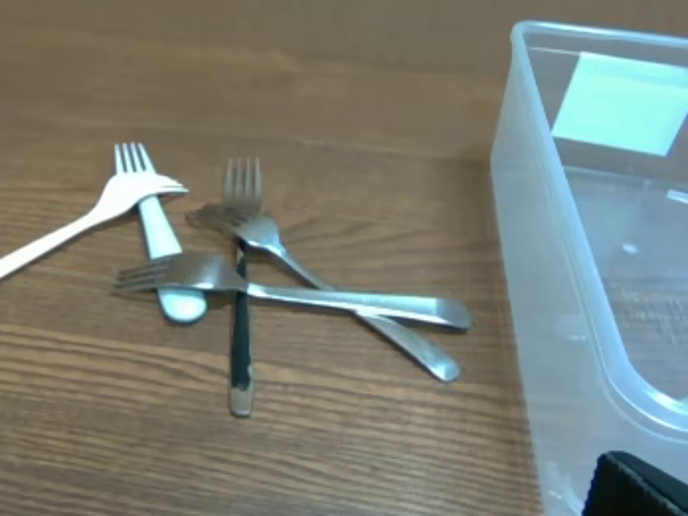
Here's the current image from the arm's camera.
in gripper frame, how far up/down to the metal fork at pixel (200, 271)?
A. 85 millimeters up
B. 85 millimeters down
B. 85 millimeters down
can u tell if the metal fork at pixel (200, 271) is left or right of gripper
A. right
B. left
B. left
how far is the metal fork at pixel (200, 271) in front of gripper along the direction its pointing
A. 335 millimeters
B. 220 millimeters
B. 220 millimeters
